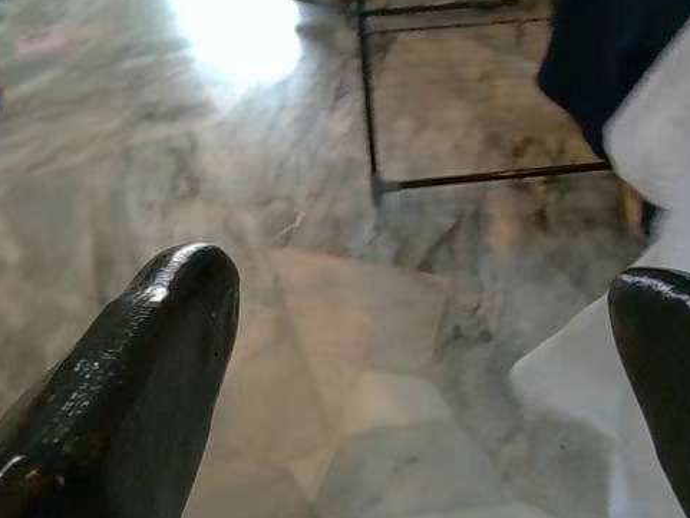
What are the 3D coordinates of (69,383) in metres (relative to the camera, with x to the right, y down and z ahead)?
(-0.029, 0.013, 0.064)

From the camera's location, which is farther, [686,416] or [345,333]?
[345,333]

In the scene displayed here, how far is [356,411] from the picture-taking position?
0.868m

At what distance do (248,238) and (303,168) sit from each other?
221 millimetres

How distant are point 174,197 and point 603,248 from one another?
848 millimetres

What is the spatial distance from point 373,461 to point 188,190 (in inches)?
27.18

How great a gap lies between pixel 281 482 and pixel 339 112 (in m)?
0.865

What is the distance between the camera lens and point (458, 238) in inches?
42.25

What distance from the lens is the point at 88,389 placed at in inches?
2.48

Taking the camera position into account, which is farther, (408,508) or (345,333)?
(345,333)

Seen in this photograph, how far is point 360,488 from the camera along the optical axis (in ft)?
2.639

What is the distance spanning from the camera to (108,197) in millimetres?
1231

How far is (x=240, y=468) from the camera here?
0.835m

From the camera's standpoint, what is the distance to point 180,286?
0.273 ft

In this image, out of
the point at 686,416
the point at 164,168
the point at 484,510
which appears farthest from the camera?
the point at 164,168

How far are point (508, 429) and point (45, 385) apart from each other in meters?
0.846

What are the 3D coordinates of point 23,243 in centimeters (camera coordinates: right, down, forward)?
(-61.4, -3.1, 115.8)

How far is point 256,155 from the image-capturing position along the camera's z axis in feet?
4.227

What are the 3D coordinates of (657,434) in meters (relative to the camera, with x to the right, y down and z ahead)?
(0.047, 0.026, 0.084)

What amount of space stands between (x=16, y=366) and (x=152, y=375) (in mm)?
1040

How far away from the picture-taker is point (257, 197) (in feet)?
3.925

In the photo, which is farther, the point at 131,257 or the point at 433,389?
the point at 131,257

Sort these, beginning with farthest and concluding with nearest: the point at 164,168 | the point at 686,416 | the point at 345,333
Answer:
1. the point at 164,168
2. the point at 345,333
3. the point at 686,416
